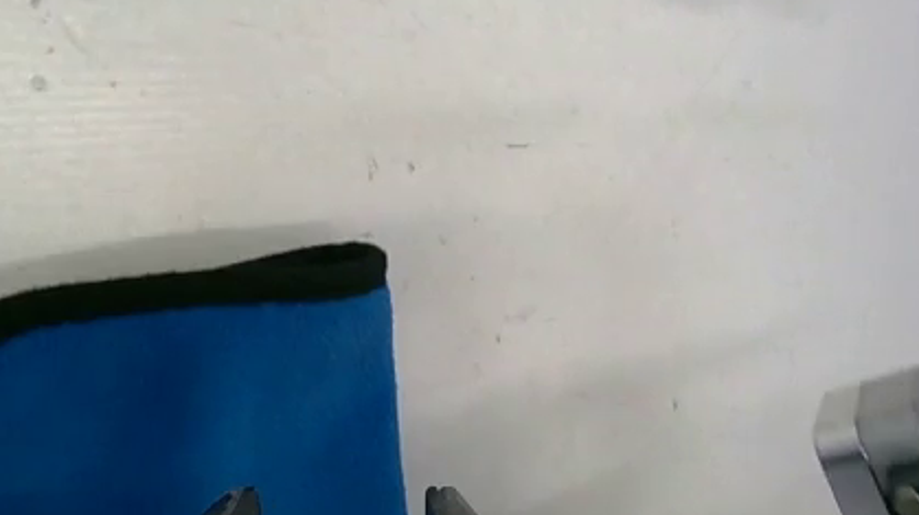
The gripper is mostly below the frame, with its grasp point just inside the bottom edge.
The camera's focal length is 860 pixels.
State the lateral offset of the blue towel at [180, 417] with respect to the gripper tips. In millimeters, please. About 44 mm to the left.
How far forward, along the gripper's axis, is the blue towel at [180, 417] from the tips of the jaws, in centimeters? Estimated 5.0 cm.
